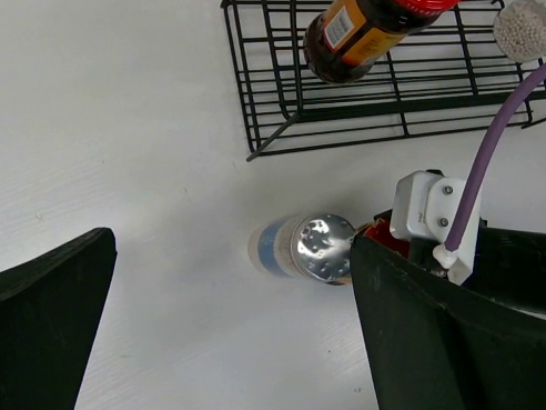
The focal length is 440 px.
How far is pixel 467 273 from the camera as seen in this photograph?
10.97 inches

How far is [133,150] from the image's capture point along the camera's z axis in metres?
0.469

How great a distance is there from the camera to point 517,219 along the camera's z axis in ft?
2.049

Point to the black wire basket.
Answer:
(259, 89)

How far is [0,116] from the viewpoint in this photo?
43.0cm

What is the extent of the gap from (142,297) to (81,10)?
324 millimetres

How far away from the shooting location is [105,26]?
0.474 meters

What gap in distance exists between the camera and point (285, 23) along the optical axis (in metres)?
0.546

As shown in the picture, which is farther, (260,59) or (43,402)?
(260,59)

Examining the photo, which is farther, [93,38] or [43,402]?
[93,38]

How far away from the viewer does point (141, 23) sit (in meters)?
0.488

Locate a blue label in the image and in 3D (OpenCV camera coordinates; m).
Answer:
[272,246], at (-0.001, 0.039, 0.420)

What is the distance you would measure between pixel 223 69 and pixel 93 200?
0.701 feet

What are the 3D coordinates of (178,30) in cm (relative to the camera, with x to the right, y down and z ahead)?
(-11.2, -20.5, 50.1)

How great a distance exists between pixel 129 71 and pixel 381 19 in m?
0.301

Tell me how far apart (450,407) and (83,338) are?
0.096 m

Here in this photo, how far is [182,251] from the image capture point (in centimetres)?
47.4

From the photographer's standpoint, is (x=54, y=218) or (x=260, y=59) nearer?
(x=54, y=218)

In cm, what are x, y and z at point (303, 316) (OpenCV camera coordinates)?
(3.4, 12.7, 50.9)
